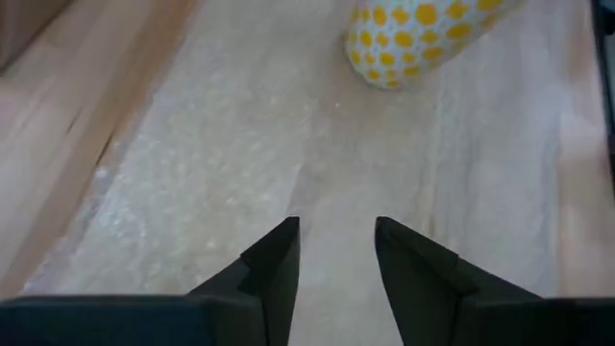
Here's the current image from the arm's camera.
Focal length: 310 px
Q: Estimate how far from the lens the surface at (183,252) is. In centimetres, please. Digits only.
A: 14.9
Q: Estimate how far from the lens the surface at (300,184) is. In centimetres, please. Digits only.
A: 18.1
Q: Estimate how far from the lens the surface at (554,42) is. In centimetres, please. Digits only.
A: 32.3
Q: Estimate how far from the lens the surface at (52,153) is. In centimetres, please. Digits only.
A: 14.2
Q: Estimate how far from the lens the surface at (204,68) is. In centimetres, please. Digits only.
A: 18.1
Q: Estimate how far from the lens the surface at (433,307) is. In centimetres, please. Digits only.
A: 6.7
